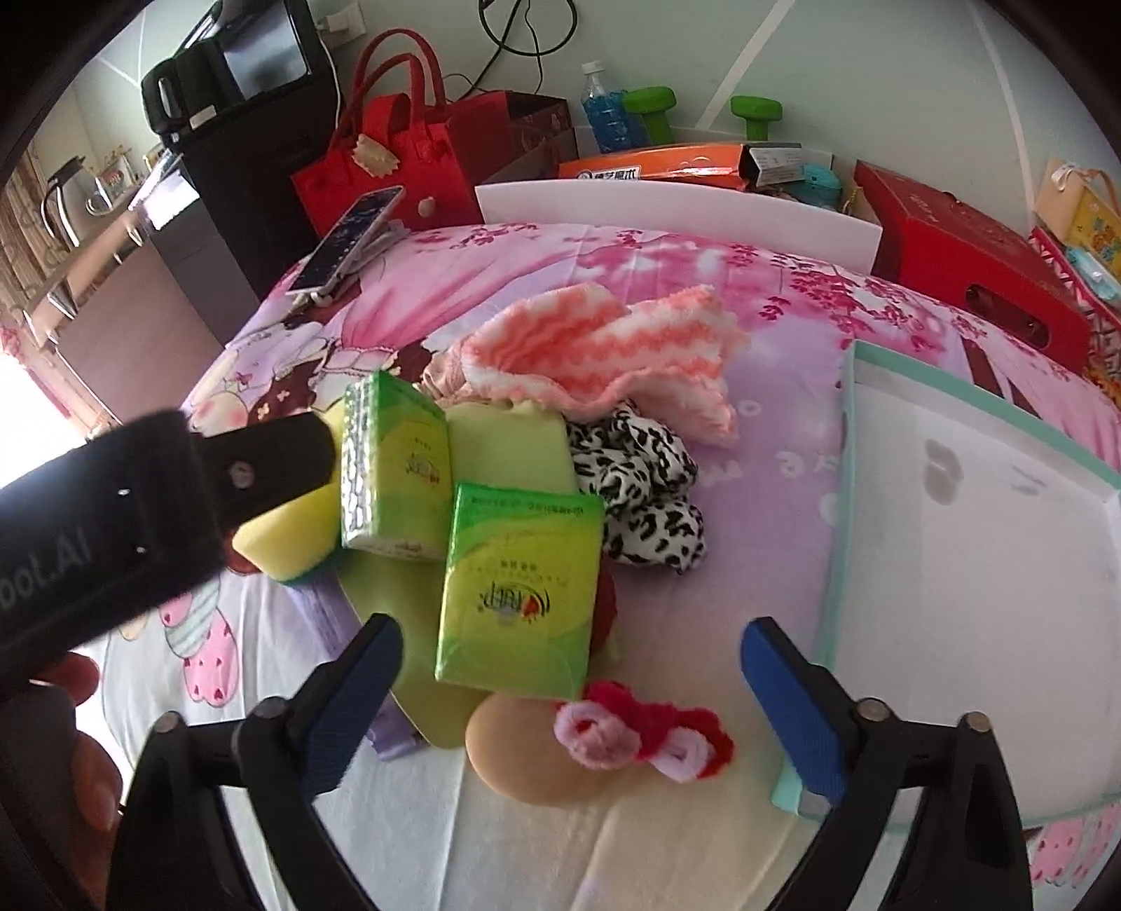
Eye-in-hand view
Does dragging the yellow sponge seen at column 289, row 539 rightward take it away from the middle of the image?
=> No.
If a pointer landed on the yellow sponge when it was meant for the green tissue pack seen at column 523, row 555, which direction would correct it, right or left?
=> Right.
